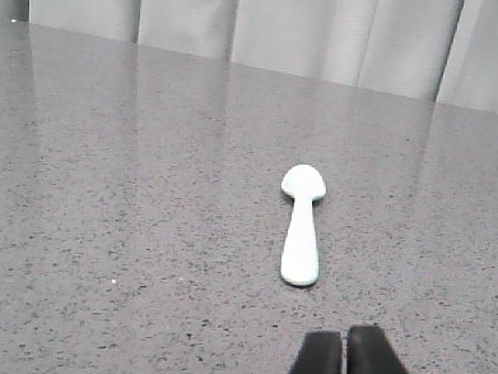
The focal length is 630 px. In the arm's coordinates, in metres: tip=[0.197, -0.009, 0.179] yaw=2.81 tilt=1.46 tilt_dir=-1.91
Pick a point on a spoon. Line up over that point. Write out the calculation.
Spoon: at (305, 184)
Spot straight below the gripper: below the image
Error right in the image ≈ -0.003 m
Error up in the image ≈ 0.324 m
Image right, in the arm's axes = (cos(yaw), sin(yaw)) = (cos(2.81), sin(2.81)) = (-0.946, 0.326)
Image up, in the arm's axes = (-sin(yaw), cos(yaw)) = (-0.326, -0.946)
Move = error right × image right + error up × image up = -0.003 × (-0.946, 0.326) + 0.324 × (-0.326, -0.946) = (-0.103, -0.307) m
New position = tip + move = (0.197, -0.009) + (-0.103, -0.307) = (0.094, -0.316) m
Distance to move = √((-0.103)² + (-0.307)²) = 0.324 m
Lined up already (within 0.02 m)? 0.324 ≥ 0.02, so no
